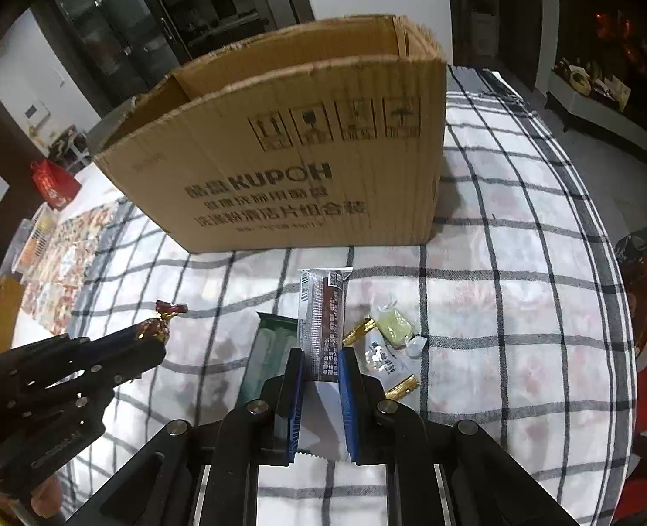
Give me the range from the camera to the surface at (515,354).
147 millimeters
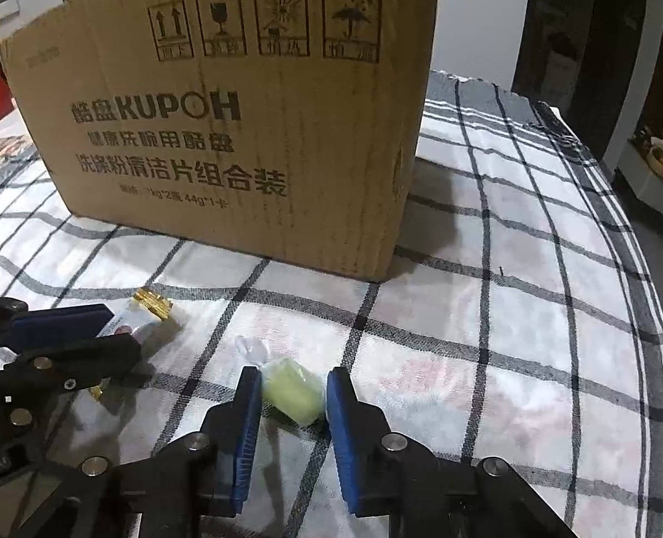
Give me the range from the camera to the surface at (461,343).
151 millimeters
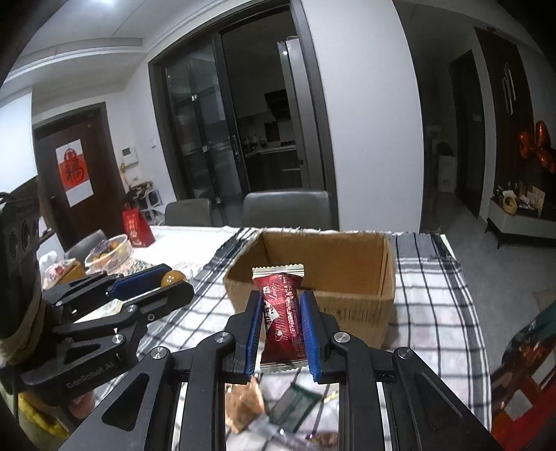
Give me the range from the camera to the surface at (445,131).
2237 millimeters
